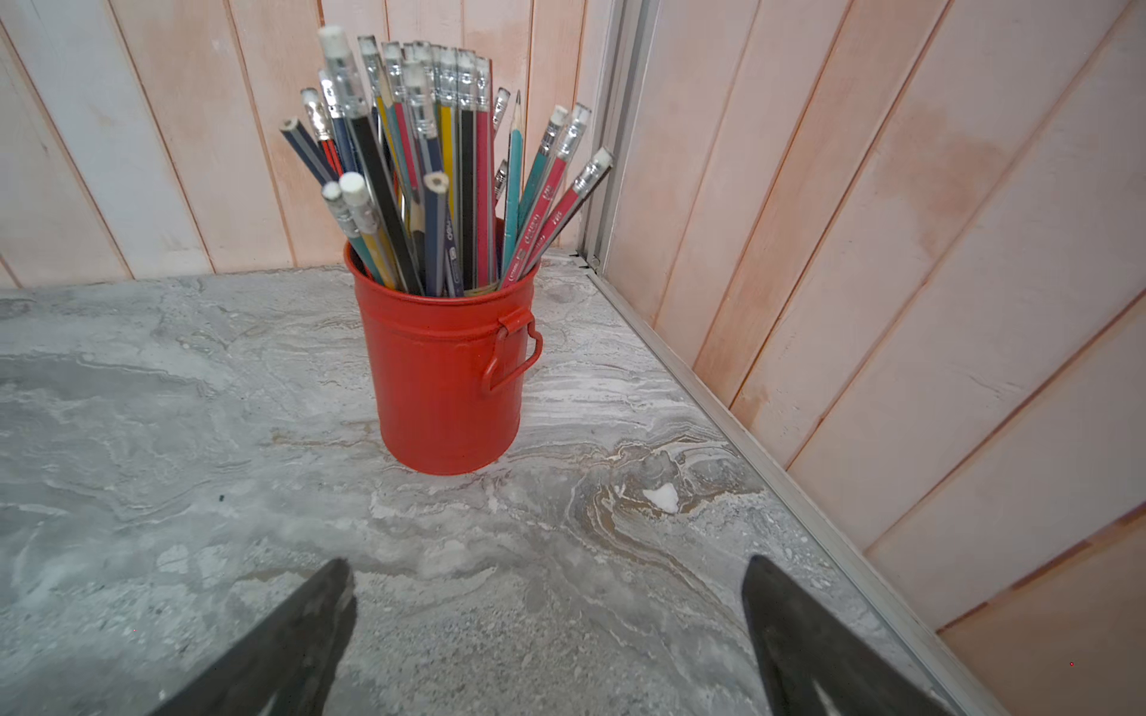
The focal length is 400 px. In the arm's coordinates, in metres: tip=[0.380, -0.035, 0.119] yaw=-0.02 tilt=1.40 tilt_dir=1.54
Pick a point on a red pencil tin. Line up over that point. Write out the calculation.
Red pencil tin: pixel (446, 383)
Going straight down, the gripper lands: below the picture
Gap right in the picture ~ -0.043 m
Gap up in the picture ~ 0.102 m
Picture right, in the arm's axes = (cos(yaw), sin(yaw)) = (cos(-0.02), sin(-0.02)) = (1.000, -0.020)
Picture up, in the arm's axes = (-sin(yaw), cos(yaw)) = (0.020, 1.000)
Move = gap right * picture right + gap up * picture up = -0.043 * (1.000, -0.020) + 0.102 * (0.020, 1.000) = (-0.041, 0.103) m
New position = tip + move = (0.380, -0.035) + (-0.041, 0.103) = (0.339, 0.068) m
Length of the move = sqrt((-0.041)**2 + 0.103**2) = 0.111 m
Lined up before the move (within 0.02 m)? 0.111 >= 0.02, so no
